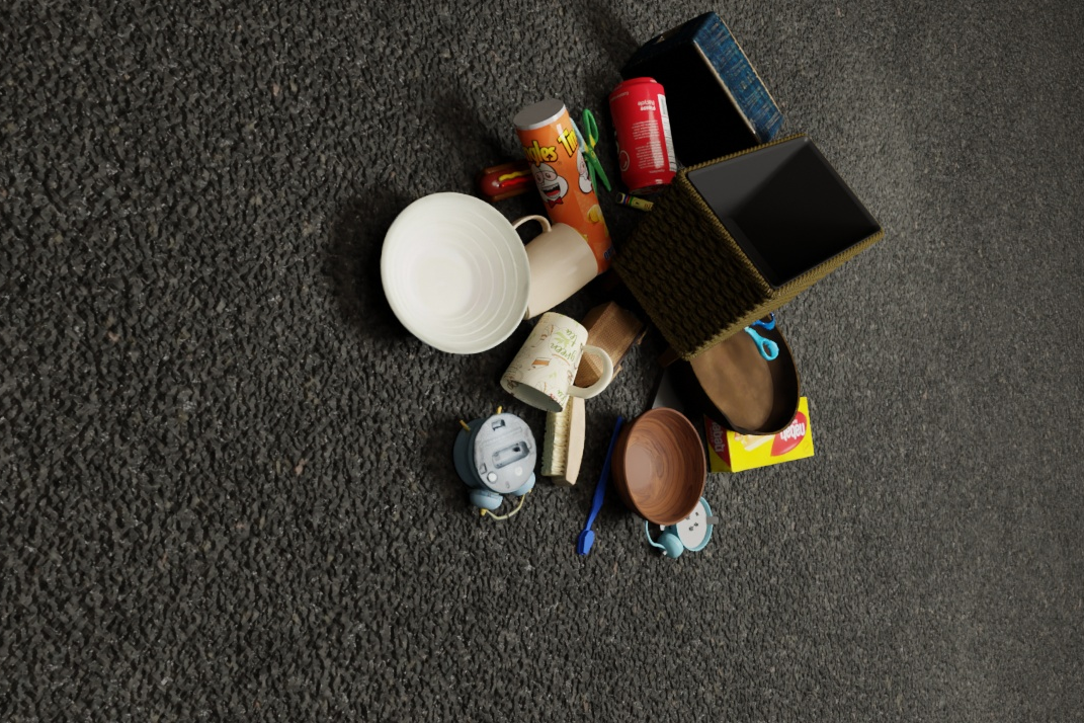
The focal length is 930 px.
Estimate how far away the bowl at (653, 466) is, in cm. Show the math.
Edge pixels: (661, 407), (661, 525)
Physical size parallel to the image plane ≈ 15.1 cm
Size in pixels = 525 - 407 = 118 px
Depth = focal length * physical size / size in pixels = 930 * 15.1 / 118 = 119.0 cm
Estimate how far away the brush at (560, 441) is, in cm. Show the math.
Edge pixels: (571, 396), (563, 485)
Physical size parallel to the image plane ≈ 10.8 cm
Size in pixels = sqrt((571 - 563)^2 + (485 - 396)^2) = 89 px
Depth = focal length * physical size / size in pixels = 930 * 10.8 / 89 = 112.9 cm
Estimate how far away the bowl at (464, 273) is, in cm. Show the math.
Edge pixels: (453, 192), (453, 354)
Physical size parallel to the image plane ≈ 17.8 cm
Size in pixels = 354 - 192 = 162 px
Depth = focal length * physical size / size in pixels = 930 * 17.8 / 162 = 102.2 cm
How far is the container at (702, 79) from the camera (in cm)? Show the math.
Edge pixels: (662, 33), (739, 150)
Physical size parallel to the image plane ≈ 19.4 cm
Size in pixels = sqrt((739 - 662)^2 + (150 - 33)^2) = 140 px
Depth = focal length * physical size / size in pixels = 930 * 19.4 / 140 = 128.9 cm
